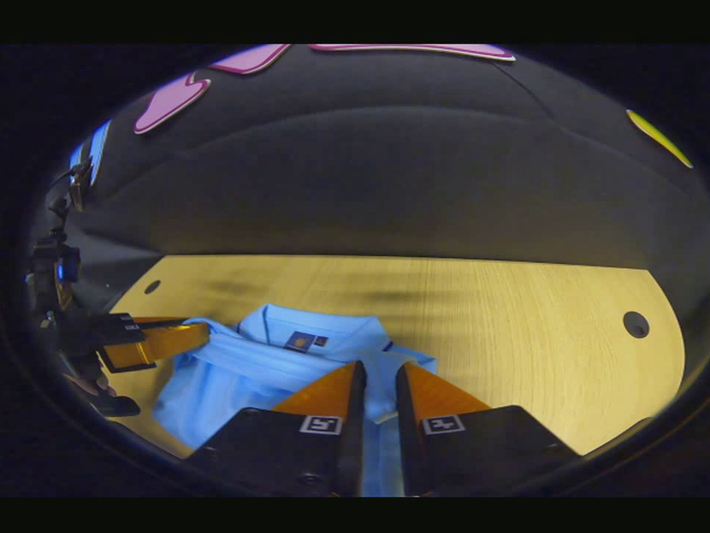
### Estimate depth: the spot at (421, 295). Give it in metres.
Its depth is about 0.279 metres.

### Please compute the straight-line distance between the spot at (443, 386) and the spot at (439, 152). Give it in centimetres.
They're about 21.2 centimetres apart.

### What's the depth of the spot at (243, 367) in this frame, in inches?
That's 7.3 inches.

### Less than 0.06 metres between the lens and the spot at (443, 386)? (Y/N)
N

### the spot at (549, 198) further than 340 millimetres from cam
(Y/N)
N

